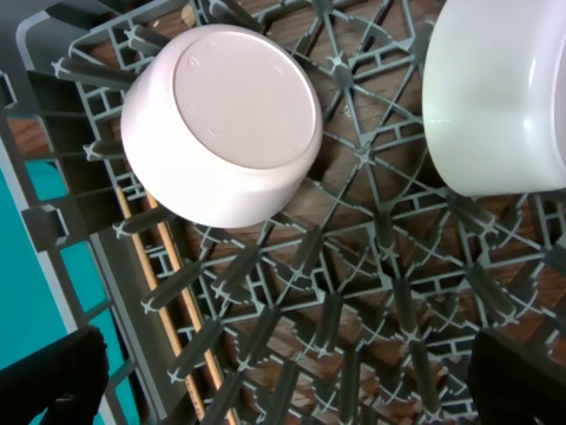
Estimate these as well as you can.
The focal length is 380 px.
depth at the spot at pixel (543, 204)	26.3 centimeters
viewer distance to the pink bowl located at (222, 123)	19.2 centimeters
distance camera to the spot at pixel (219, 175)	19.0 centimeters
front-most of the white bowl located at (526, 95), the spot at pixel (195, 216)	The white bowl located at (526, 95)
